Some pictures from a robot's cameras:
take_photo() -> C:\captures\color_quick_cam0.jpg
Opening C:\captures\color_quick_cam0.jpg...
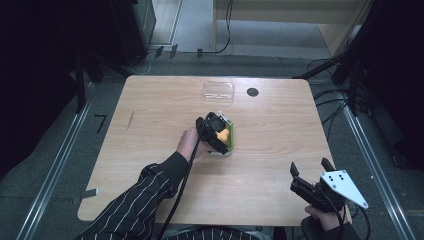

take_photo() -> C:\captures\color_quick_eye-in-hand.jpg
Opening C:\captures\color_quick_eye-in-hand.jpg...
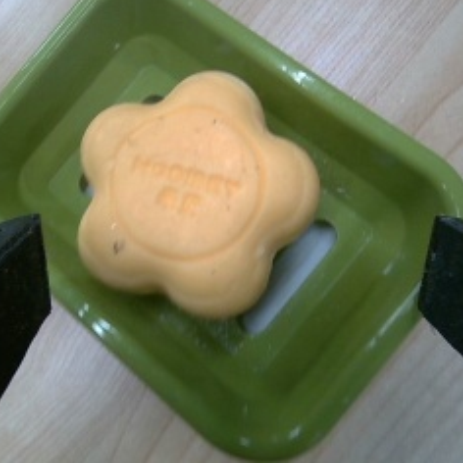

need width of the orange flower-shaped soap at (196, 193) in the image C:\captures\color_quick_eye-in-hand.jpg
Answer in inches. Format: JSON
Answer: {"result_in": 2.3}
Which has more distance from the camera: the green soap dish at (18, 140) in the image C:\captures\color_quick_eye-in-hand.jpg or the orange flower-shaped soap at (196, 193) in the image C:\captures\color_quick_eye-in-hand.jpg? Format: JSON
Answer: {"result": "green soap dish"}
